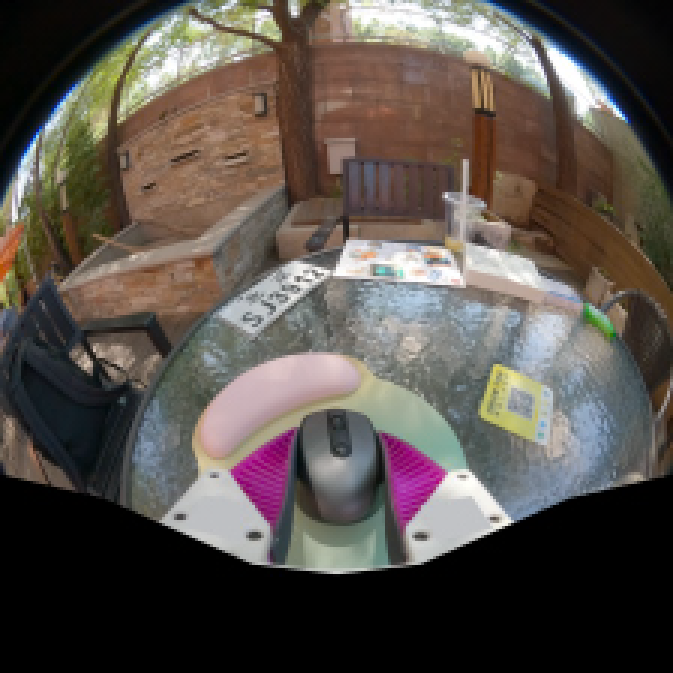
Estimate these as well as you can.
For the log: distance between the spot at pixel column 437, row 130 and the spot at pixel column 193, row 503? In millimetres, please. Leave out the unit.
3549
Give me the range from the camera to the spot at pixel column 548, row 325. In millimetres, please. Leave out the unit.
304
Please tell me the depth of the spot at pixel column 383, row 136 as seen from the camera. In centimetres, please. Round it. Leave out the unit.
239
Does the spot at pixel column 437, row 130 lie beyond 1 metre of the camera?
yes
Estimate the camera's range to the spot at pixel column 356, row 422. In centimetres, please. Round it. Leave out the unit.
14
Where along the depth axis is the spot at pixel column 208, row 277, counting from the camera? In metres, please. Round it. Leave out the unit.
1.43
